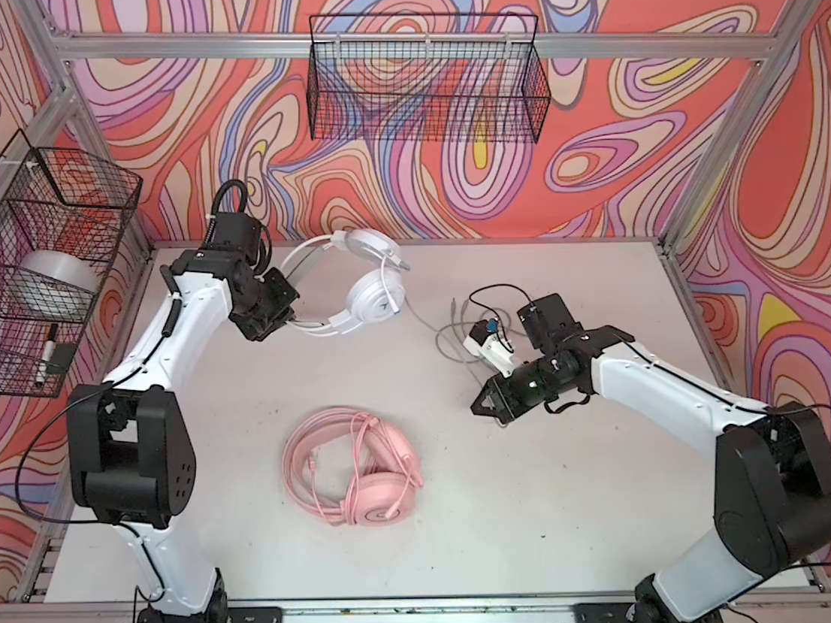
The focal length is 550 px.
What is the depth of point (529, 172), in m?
1.163
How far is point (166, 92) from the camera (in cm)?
100.4
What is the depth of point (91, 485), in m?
0.487
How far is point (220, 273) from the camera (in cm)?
63.3
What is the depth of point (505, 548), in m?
0.825
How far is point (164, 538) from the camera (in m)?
0.530
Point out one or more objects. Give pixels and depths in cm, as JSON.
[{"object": "pink headphones", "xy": [383, 488], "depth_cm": 79.1}, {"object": "grey tape roll", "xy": [58, 285], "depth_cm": 70.7}]
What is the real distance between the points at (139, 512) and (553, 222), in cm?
104.3
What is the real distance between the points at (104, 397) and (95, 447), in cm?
4.3
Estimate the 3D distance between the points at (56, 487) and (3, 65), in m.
0.674
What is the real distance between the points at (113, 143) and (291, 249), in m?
0.451
